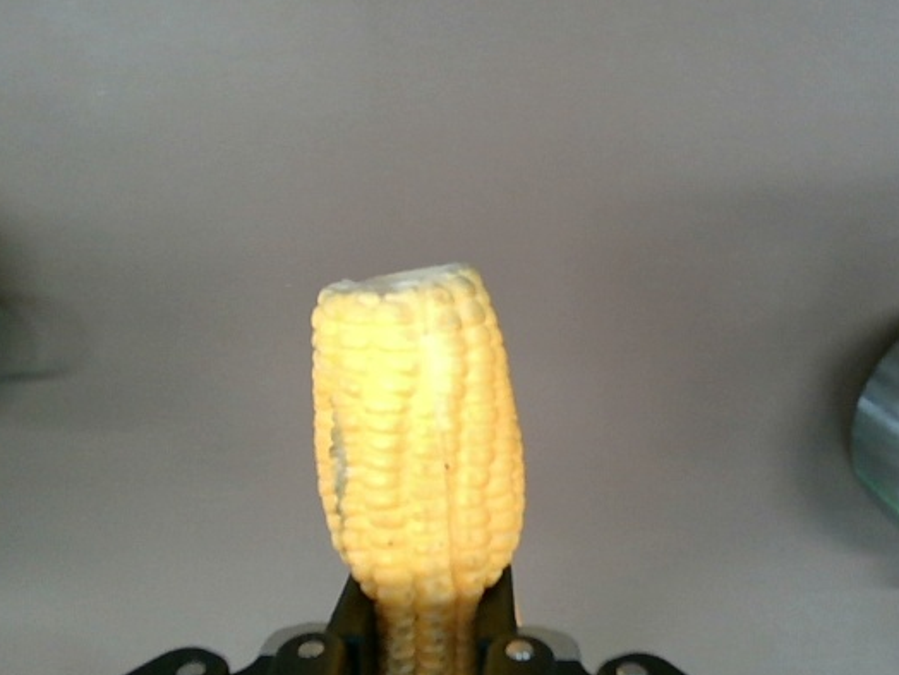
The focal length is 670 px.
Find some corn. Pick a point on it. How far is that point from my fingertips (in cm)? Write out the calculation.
Where the fingertips would meet: at (435, 602), depth ≈ 16.4 cm
Corn: at (419, 464), depth ≈ 12.4 cm
Ahead = object depth − fingertip depth = 12.4 − 16.4 = -4.0 cm
Right of the fingertips ≈ 0.0 cm
Down from the fingertips ≈ -4.0 cm
Distance = √(ahead² + right² + down²) = √((-4.0)² + 0.0² + (-4.0)²) = 5.7 cm
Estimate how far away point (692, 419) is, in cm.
53.0
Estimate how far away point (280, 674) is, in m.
0.11
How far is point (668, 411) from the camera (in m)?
0.53
